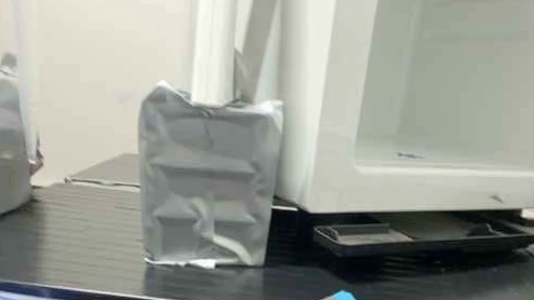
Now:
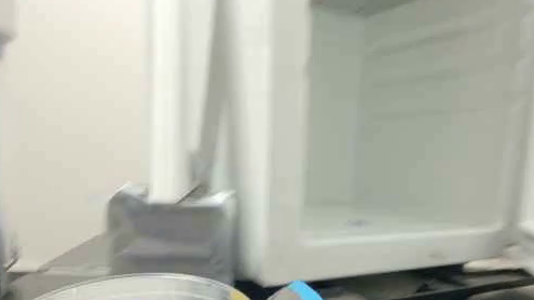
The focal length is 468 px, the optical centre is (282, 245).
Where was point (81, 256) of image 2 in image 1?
[108, 170]
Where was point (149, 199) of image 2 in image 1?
[190, 100]
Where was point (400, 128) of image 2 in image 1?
[465, 54]
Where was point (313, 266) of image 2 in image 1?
[362, 196]
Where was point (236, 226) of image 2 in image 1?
[282, 143]
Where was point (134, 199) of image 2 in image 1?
[175, 97]
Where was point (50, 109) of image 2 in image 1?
[79, 12]
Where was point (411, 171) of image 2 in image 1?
[471, 104]
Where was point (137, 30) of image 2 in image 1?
out of view
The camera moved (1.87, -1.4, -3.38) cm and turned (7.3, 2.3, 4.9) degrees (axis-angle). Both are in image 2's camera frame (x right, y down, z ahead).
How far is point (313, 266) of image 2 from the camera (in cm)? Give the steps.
In image 1: (362, 196)
Lens distortion: small
Corrected for the turn = (362, 196) rotated by (-7.3, -2.3, -4.9) degrees = (340, 250)
Shift in x = 340 - 313 = 27 px
Pixels from centre = 340 - 282 = 58 px
Depth = (focal length * move right - pixels from centre * move ahead) / shift = (468 * 1.87 - 58 * (-3.38)) / 27 = (875.16 - (-196.04)) / 27 = 1071.2 / 27 = 39.7 cm
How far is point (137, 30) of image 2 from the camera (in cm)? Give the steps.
In image 1: out of view, so can't triangulate
Estimated depth ~ 100.2 cm
